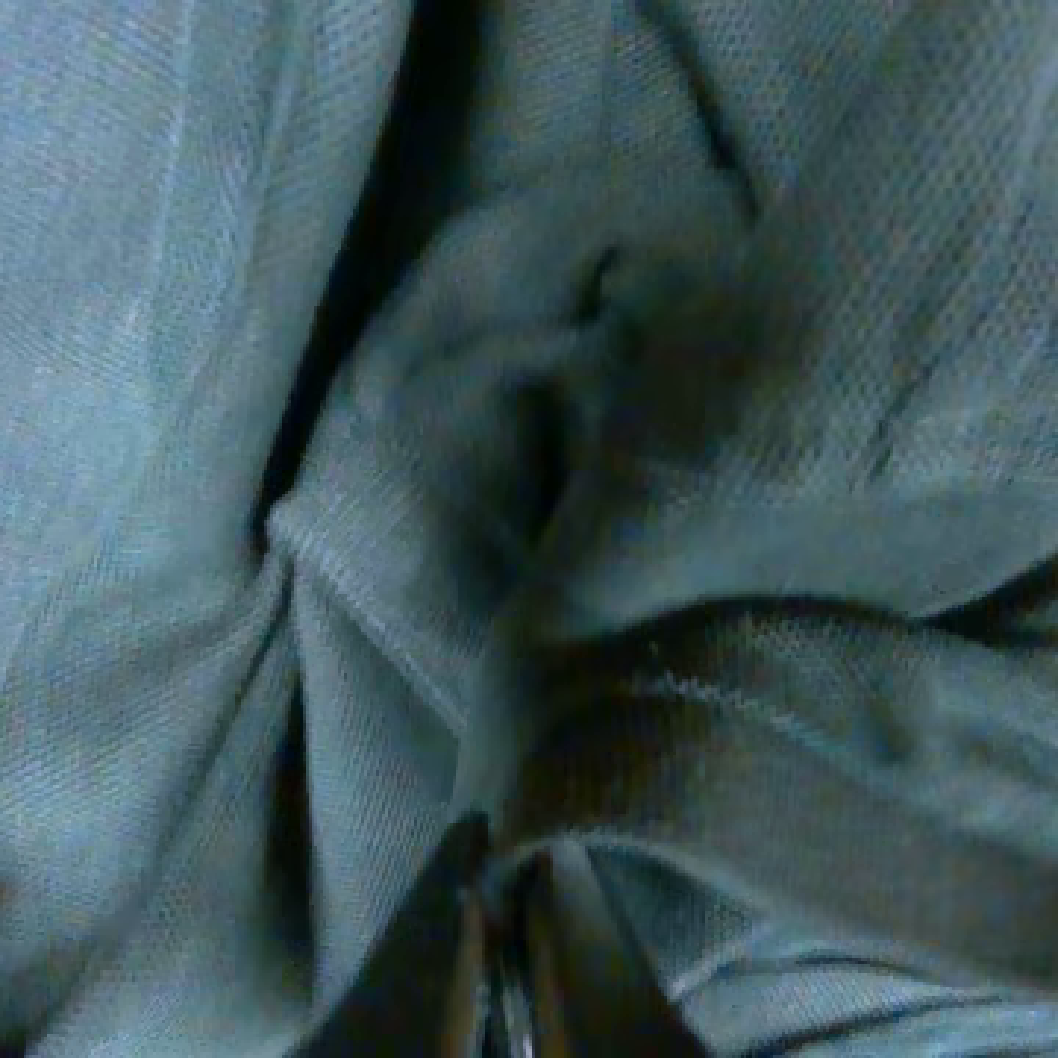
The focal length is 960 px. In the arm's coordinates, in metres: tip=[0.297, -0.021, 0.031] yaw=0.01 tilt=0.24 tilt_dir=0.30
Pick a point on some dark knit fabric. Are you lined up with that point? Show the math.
Dark knit fabric: pixel (695, 530)
Where the gripper would land: (467, 732)
Error right in the picture ≈ 0.022 m
Error up in the picture ≈ 0.030 m
Picture right, in the arm's axes = (cos(yaw), sin(yaw)) = (cos(0.01), sin(0.01)) = (1.000, 0.010)
Picture up, in the arm's axes = (-sin(yaw), cos(yaw)) = (-0.010, 1.000)
Move = error right × picture right + error up × picture up = 0.022 × (1.000, 0.010) + 0.030 × (-0.010, 1.000) = (0.022, 0.030) m
Target = tip + move = (0.297, -0.021) + (0.022, 0.030) = (0.319, 0.009) m
Distance to move = √(0.022² + 0.030²) = 0.037 m
Lined up (within 0.02 m)? 0.037 ≥ 0.02, so no
